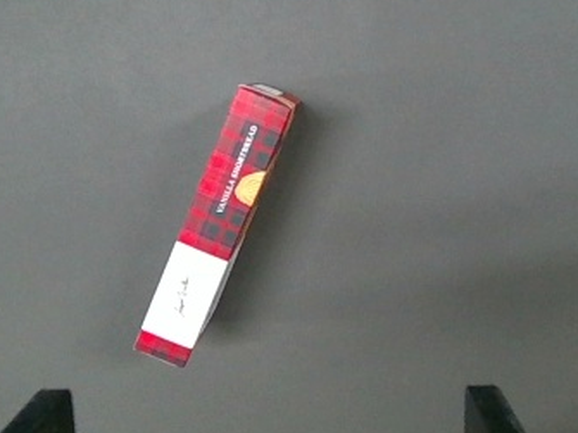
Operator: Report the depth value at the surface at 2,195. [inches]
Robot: 22.7 in
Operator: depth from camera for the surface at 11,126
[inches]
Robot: 22.2 in
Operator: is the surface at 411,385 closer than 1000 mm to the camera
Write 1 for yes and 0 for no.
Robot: 1
